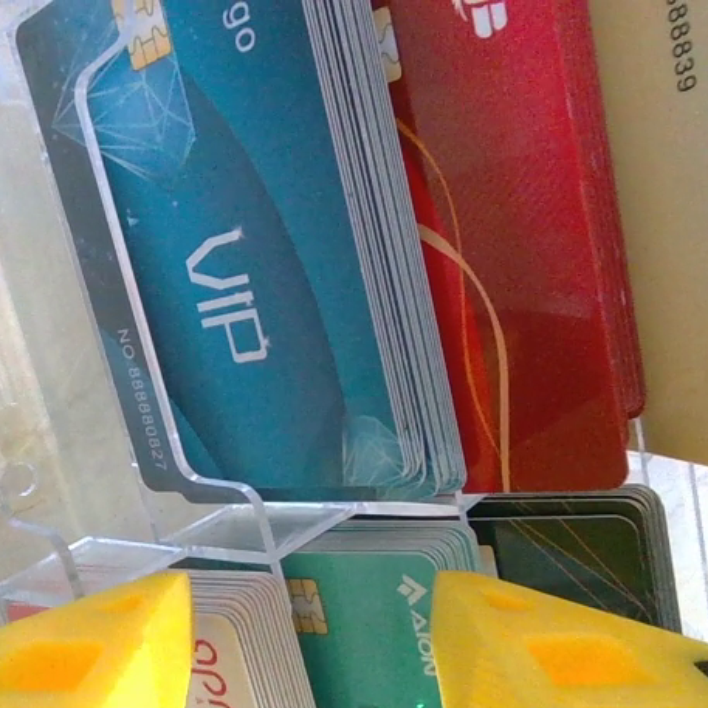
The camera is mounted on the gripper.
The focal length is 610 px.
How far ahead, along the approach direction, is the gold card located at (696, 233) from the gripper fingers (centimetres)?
2.2cm
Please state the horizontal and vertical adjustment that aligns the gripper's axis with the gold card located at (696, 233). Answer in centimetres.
5.8cm right; 5.2cm up
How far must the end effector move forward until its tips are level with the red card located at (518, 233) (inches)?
0.9in
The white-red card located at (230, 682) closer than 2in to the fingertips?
Yes
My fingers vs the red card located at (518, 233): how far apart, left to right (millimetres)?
31mm right
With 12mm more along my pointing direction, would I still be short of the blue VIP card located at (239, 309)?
Yes
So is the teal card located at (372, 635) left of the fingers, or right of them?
Right
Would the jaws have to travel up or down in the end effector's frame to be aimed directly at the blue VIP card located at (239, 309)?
Up
